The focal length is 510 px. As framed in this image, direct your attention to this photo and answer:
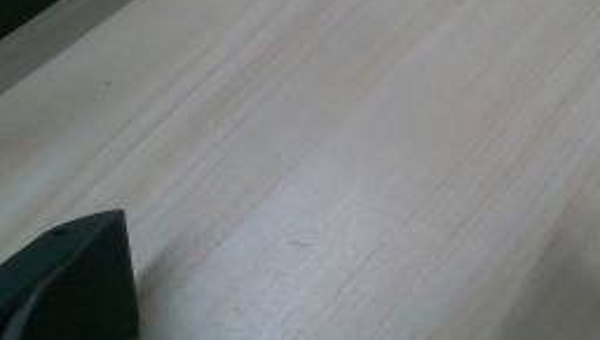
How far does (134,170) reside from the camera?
149 millimetres

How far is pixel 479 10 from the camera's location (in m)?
0.177

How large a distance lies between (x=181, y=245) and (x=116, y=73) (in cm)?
6.5

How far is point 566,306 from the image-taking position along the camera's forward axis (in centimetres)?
12.4

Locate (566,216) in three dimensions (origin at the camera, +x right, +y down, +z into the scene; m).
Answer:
(0.074, 0.013, 0.136)

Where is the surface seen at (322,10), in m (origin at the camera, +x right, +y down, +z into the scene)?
(0.008, -0.055, 0.179)

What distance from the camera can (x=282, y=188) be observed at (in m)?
0.145

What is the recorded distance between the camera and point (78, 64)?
0.169 meters

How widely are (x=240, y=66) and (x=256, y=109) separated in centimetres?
1.8

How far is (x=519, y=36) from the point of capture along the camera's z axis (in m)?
0.171

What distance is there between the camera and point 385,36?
17.3 cm

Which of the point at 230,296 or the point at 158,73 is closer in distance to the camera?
the point at 230,296

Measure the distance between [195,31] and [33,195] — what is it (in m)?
0.073

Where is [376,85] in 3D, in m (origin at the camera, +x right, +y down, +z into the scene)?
(0.024, -0.027, 0.162)

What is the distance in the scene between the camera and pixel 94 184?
0.147 meters

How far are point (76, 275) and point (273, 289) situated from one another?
6.0cm

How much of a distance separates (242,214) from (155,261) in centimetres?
2.6

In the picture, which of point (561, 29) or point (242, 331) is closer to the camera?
point (242, 331)

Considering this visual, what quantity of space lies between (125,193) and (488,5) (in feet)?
0.447

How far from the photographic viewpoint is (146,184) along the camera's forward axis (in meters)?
0.147

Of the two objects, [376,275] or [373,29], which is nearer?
[376,275]
